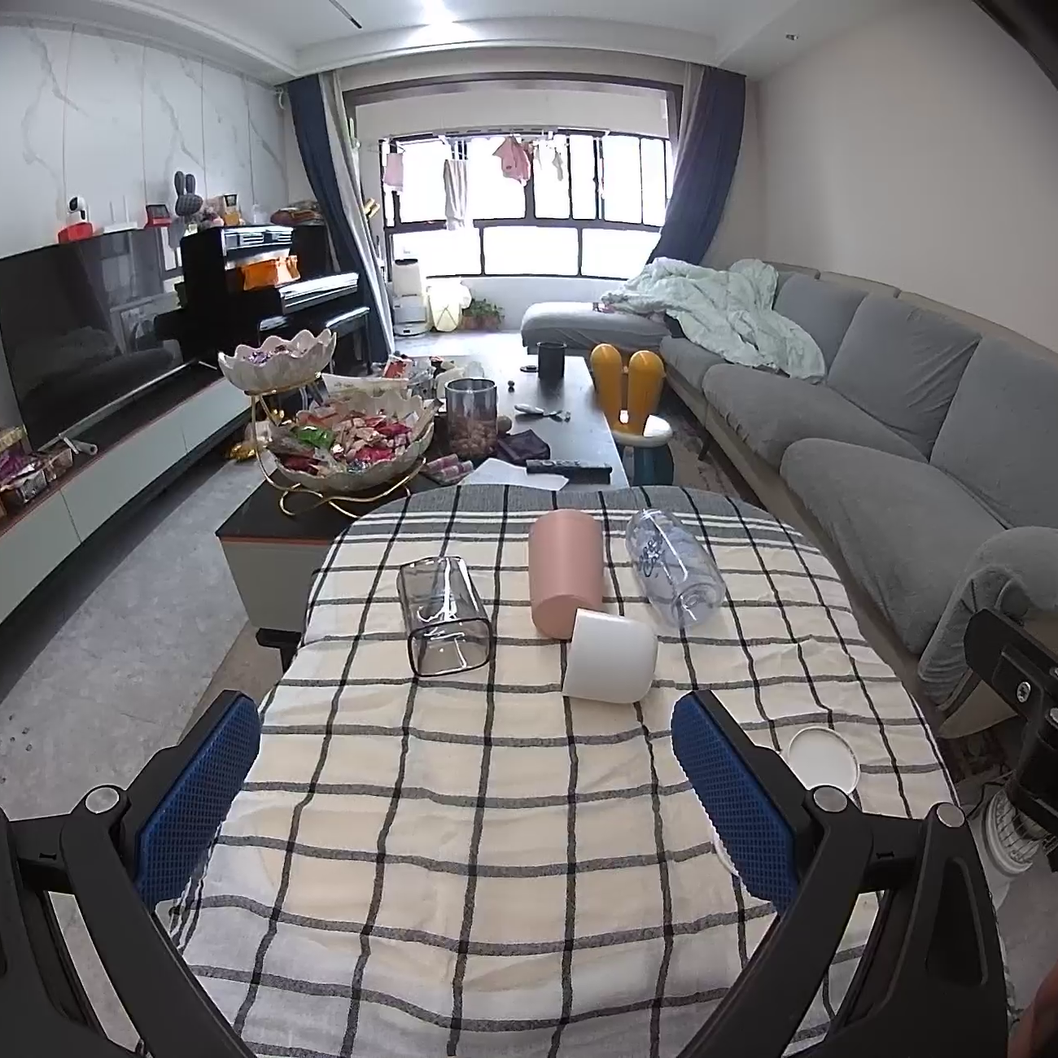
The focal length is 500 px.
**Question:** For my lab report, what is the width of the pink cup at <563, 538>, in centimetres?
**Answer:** The pink cup at <563, 538>: about 6.5 centimetres.

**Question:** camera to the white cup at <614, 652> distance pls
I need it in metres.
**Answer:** Approximately 0.340 metres.

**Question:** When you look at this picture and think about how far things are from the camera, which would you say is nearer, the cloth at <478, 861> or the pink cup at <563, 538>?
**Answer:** The cloth.

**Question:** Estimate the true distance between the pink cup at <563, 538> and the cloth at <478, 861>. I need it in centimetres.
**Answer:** About 28.3 centimetres, straight-line.

